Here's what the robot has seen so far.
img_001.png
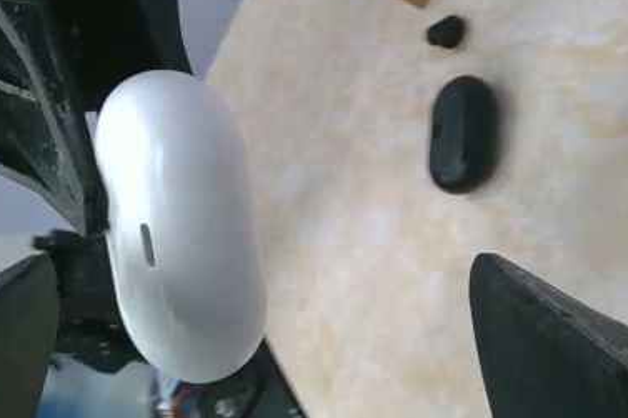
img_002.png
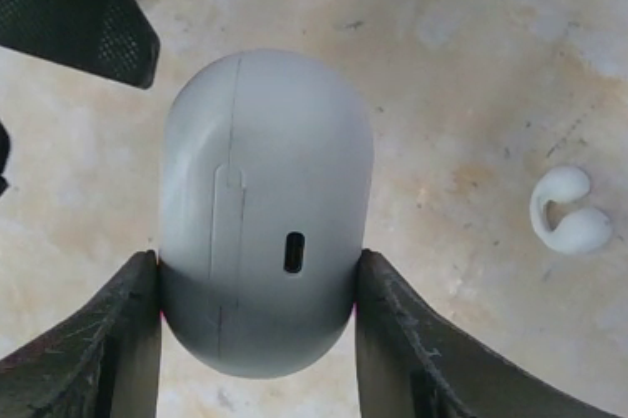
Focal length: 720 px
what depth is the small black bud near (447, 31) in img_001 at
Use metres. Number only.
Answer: 0.433
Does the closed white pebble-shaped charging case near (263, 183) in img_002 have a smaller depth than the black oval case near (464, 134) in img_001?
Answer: yes
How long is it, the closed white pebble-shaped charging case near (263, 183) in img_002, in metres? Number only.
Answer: 0.063
